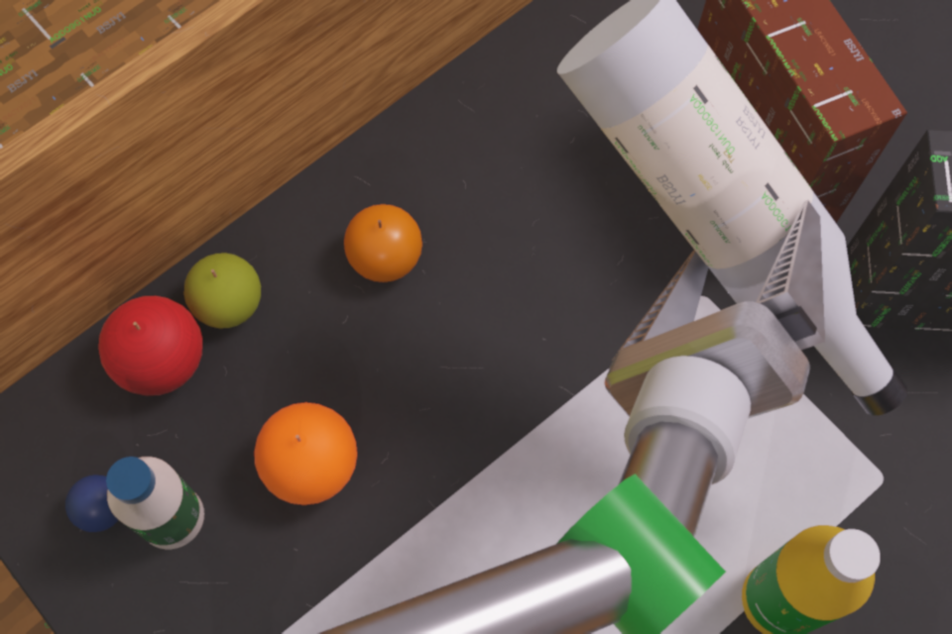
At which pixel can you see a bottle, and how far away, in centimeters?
(811, 581), 71.5 centimeters

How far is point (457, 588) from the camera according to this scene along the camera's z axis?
0.46 metres

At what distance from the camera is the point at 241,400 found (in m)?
0.91

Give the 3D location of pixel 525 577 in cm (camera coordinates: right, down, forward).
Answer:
(2.0, 10.7, 46.4)

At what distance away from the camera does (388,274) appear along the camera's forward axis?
0.92m

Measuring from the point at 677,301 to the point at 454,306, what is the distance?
0.31 m

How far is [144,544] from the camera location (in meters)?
0.87

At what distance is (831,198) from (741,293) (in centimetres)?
23.4

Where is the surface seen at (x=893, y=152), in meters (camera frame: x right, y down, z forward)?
(0.370, -0.146, 1.003)

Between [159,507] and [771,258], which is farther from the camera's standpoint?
[159,507]

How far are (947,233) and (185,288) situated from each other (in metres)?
0.57

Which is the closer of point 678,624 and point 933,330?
point 678,624

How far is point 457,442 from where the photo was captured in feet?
2.95

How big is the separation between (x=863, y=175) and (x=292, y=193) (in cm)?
47.1

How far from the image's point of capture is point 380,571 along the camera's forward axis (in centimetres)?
85.9

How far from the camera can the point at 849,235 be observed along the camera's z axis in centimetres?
97.1

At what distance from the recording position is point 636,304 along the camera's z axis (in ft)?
3.10
